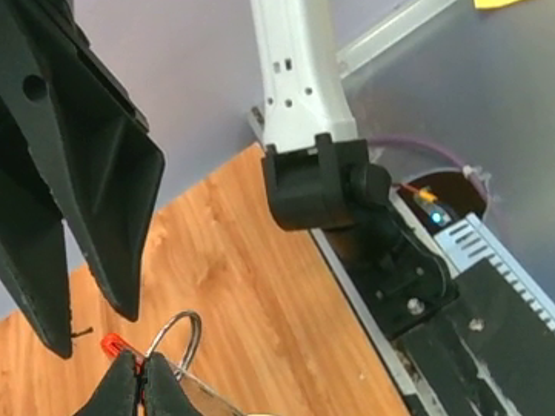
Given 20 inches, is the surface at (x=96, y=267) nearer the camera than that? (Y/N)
Y.
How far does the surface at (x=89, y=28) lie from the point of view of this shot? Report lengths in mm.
The surface at (x=89, y=28) sits about 755 millimeters away.
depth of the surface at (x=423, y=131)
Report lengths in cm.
Somewhere near 72 centimeters.
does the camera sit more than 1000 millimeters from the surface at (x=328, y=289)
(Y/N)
N.
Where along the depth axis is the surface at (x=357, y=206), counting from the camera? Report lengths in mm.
The camera is 549 millimeters from the surface at (x=357, y=206).
